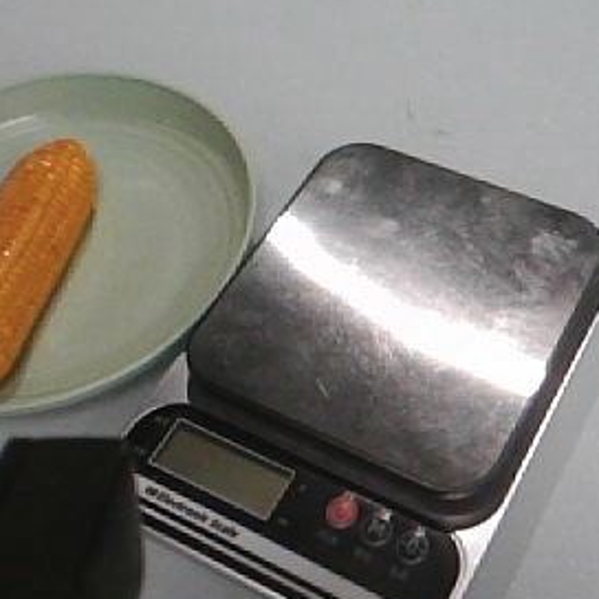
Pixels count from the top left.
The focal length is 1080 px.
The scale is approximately 139 mm in width.
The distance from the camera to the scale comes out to 400 mm.
